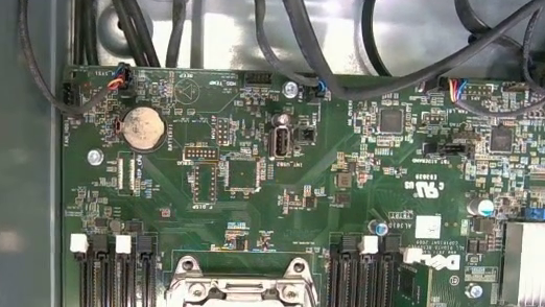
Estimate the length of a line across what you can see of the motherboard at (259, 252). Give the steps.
Physical size ≈ 24.2 cm
Edges: (62, 245), (543, 264)
Size in the image = √((543 − 62)² + (264 − 245)²) = 481 px
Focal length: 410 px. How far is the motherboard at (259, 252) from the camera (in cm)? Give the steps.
Distance from the camera = focal length × physical size ÷ size in the image = 410 × 24.2 ÷ 481 = 20.6 cm
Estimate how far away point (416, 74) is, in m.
0.199
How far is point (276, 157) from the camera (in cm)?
20.7
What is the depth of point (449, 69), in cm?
19.8
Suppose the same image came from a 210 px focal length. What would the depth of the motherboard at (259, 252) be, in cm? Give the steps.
Distance from the camera = focal length × physical size ÷ size in the image = 210 × 24.2 ÷ 481 = 10.6 cm
